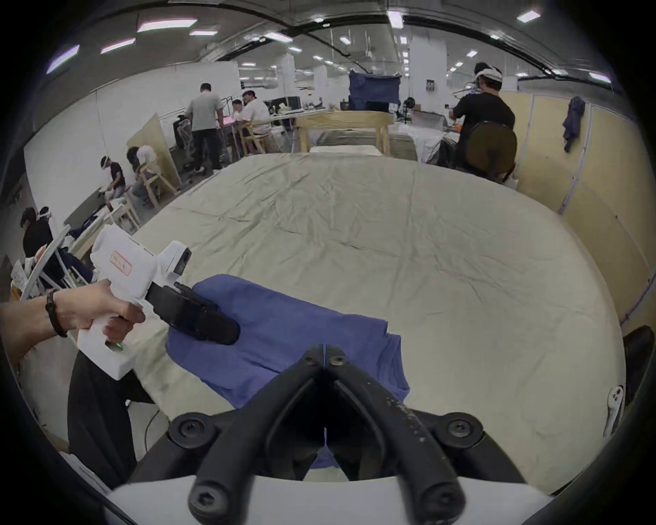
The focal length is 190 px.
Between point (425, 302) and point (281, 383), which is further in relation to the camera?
point (425, 302)

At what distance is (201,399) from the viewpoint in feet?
0.622

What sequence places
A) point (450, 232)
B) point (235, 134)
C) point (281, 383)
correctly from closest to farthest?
1. point (281, 383)
2. point (450, 232)
3. point (235, 134)

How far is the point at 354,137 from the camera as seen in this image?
1.603m

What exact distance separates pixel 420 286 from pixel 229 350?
1.005ft

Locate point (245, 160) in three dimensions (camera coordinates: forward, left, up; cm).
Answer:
(100.1, 50.3, 62.1)

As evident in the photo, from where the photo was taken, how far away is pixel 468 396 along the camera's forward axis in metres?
0.169

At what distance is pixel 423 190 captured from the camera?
559 millimetres

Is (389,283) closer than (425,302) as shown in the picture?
No

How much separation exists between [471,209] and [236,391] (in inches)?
27.46

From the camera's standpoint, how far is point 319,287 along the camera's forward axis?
0.321 m

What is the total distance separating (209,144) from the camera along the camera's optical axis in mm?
2683

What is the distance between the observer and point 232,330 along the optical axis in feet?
0.717

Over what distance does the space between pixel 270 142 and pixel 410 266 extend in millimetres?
3657

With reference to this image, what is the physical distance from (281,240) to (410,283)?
0.911ft

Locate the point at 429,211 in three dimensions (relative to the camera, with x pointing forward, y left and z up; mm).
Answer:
(469, -273, 141)

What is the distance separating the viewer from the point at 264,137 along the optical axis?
2709 millimetres

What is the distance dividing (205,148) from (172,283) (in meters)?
3.827

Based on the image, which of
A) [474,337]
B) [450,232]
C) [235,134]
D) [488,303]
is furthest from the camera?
[235,134]

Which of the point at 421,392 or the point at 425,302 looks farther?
the point at 425,302

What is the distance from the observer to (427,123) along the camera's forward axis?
165.42 inches

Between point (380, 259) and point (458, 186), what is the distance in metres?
0.549

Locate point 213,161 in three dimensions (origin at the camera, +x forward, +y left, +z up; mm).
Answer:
(2955, 2211, 1949)
